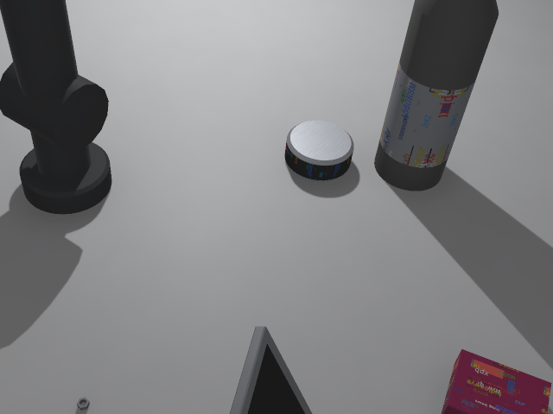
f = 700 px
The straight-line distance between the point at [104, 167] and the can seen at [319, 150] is 258 mm.
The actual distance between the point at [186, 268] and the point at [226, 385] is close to 149 mm.
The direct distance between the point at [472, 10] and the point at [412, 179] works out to 229 mm.
